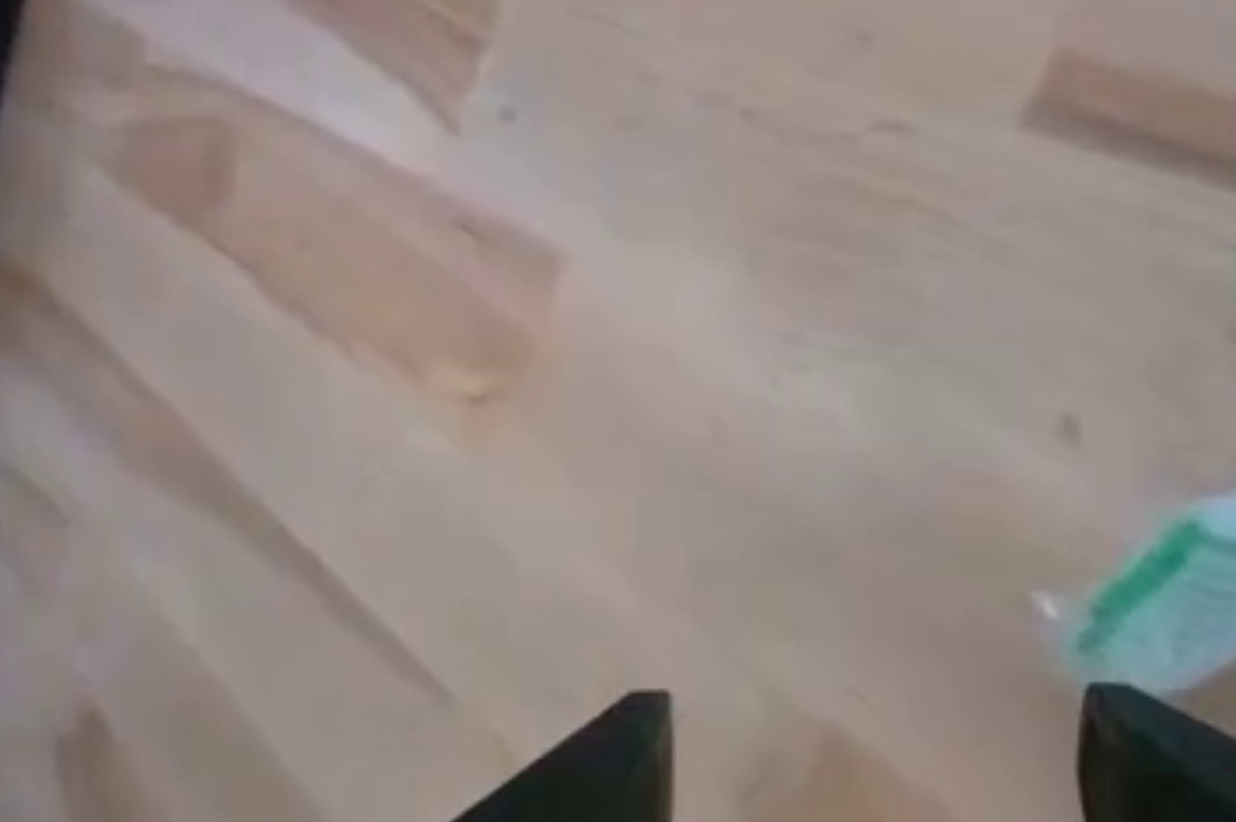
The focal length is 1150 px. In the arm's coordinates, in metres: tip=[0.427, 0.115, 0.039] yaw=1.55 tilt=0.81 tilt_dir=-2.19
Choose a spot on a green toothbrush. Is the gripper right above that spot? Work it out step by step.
Green toothbrush: pixel (1220, 582)
Going straight down, the gripper lands at: (1104, 721)
Offset right in the picture ≈ 0.015 m
Offset up in the picture ≈ 0.017 m
Picture right, in the arm's axes = (cos(yaw), sin(yaw)) = (cos(1.55), sin(1.55)) = (0.021, 1.000)
Picture up, in the arm's axes = (-sin(yaw), cos(yaw)) = (-1.000, 0.021)
Move = offset right · picture right + offset up · picture up = 0.015 · (0.021, 1.000) + 0.017 · (-1.000, 0.021) = (-0.017, 0.015) m
Target = tip + move = (0.427, 0.115) + (-0.017, 0.015) = (0.410, 0.130) m
Distance to move = √((-0.017)² + 0.015²) = 0.023 m
Lined up (within 0.02 m)? 0.023 ≥ 0.02, so no
